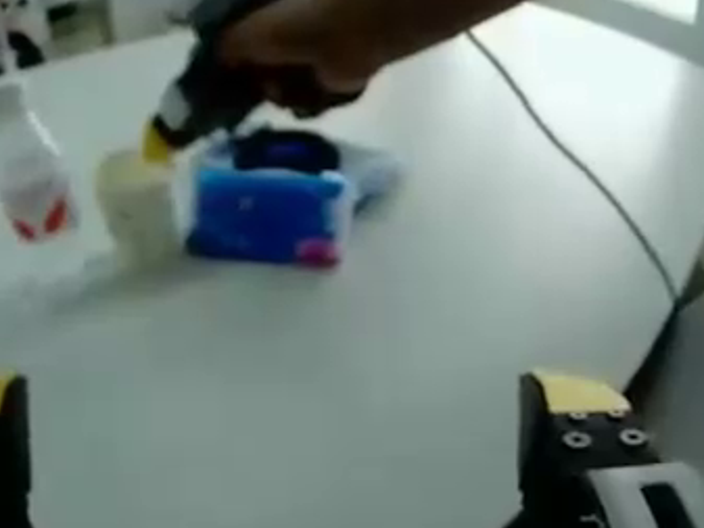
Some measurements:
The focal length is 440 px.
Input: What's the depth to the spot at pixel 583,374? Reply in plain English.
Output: The depth at the spot at pixel 583,374 is 28.4 centimetres.
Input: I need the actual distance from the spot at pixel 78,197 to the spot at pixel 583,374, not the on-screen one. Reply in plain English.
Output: A string stretched from the spot at pixel 78,197 to the spot at pixel 583,374 would measure 49.5 centimetres.
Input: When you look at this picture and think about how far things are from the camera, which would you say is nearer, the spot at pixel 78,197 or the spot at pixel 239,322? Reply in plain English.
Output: Of the spot at pixel 239,322 and the spot at pixel 78,197, the one nearer the lens is the spot at pixel 239,322.
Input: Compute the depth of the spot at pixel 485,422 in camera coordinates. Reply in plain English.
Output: Seen from the camera, the spot at pixel 485,422 lies at a depth of 25.8 centimetres.
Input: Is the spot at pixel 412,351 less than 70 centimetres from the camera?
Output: Yes
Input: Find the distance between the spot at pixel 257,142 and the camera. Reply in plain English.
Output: From where the picture was taken, the spot at pixel 257,142 is about 46.3 centimetres away.
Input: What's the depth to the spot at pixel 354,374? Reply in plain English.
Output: The camera is separated from the spot at pixel 354,374 by 28.2 centimetres.
